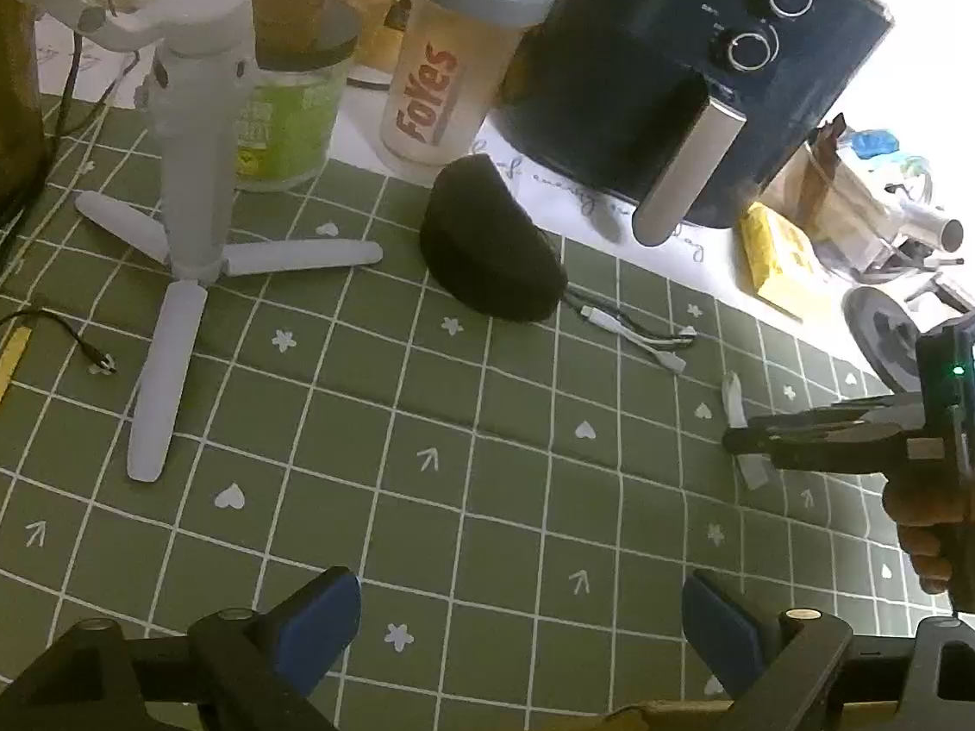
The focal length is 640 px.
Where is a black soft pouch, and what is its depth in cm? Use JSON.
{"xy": [486, 255], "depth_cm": 38.6}
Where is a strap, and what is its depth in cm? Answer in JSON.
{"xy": [734, 402], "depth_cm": 47.2}
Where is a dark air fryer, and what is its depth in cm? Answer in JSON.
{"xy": [690, 55], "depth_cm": 39.7}
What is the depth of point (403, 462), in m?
0.34
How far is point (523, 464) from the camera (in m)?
0.38
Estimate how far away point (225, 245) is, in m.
0.33
